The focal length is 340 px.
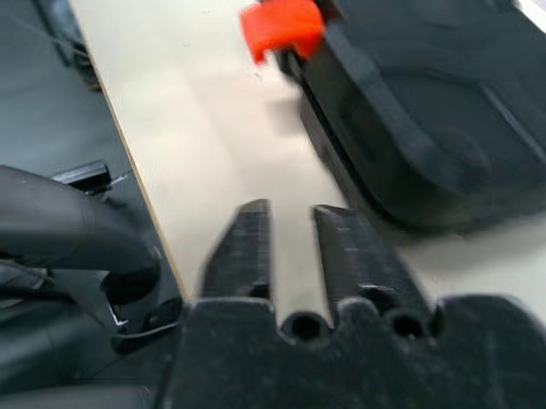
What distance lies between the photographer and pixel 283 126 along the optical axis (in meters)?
0.196

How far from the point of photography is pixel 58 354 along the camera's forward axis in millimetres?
745

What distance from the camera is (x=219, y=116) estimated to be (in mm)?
195

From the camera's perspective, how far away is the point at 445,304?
0.062 metres

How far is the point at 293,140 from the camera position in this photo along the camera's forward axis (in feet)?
0.629

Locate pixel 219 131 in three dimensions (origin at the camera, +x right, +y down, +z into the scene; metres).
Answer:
(-0.027, -0.040, 0.190)

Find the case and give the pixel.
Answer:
(426, 110)

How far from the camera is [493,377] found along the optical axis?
50 mm

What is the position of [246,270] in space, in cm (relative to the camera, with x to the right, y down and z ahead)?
(-0.5, 1.4, 7.0)

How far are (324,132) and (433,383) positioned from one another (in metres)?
0.135

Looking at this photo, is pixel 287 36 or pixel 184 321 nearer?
pixel 184 321

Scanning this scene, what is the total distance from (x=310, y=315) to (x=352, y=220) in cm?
3.3

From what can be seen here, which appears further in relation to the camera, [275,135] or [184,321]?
[275,135]

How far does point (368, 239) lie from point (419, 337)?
0.026 metres

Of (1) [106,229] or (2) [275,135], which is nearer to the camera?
(2) [275,135]

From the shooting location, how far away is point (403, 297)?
2.66 inches

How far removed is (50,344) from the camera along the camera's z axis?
753 mm

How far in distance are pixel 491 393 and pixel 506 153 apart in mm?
109
